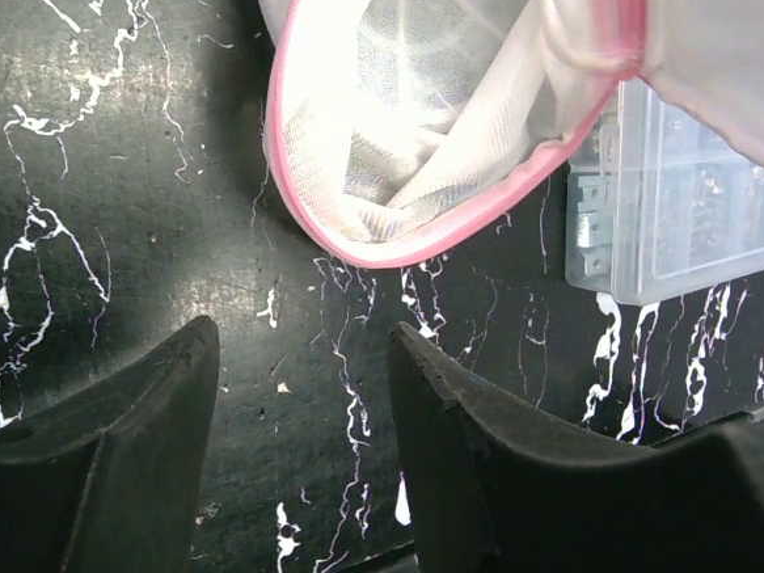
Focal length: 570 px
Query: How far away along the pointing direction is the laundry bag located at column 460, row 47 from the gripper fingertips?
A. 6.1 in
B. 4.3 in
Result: A.
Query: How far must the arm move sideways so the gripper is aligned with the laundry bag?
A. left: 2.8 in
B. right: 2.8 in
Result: B.
